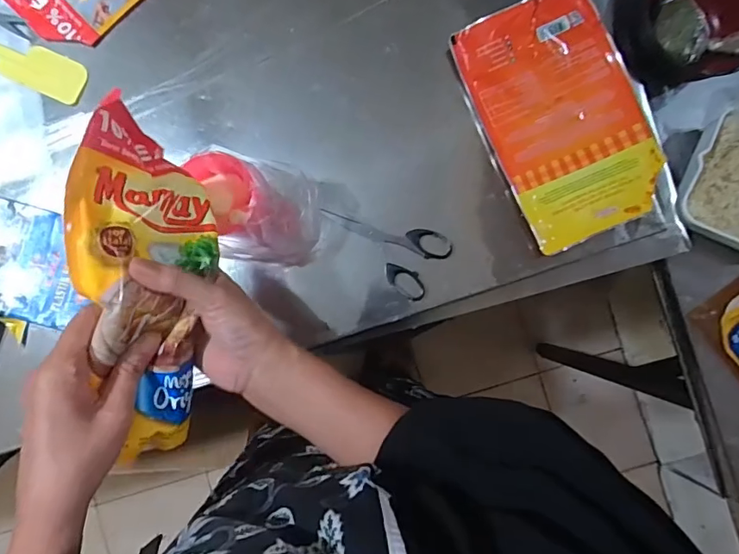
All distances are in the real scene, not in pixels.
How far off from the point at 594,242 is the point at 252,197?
352mm

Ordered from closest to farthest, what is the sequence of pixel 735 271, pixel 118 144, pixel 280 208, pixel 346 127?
pixel 118 144
pixel 280 208
pixel 346 127
pixel 735 271

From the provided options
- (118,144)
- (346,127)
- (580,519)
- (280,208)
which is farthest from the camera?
(346,127)

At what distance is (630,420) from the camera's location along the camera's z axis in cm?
131.4

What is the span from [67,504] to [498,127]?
0.49m

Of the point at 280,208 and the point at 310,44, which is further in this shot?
the point at 310,44

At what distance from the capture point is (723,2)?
1.860ft

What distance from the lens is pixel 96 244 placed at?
11.66 inches

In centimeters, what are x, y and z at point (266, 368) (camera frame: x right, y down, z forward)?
(-7.2, 6.4, 34.4)

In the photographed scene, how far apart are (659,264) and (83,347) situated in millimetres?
611

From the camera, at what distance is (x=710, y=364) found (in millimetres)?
604

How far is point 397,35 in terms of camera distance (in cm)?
53.8

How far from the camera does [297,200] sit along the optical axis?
48.9 centimetres

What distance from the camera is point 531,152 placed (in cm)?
52.9

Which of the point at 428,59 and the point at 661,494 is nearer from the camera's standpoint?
the point at 428,59

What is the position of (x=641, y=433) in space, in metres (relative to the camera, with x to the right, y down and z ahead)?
(0.705, 0.405, 1.320)

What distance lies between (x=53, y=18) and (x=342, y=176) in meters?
0.36

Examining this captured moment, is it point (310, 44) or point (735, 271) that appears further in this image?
point (735, 271)

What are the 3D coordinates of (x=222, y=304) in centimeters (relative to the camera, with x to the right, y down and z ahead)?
(-9.9, 1.8, 33.0)

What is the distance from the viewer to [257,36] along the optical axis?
539 millimetres

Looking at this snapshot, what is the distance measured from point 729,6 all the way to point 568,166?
274 mm

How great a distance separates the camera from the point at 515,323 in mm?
1313

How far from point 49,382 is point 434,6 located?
20.27 inches
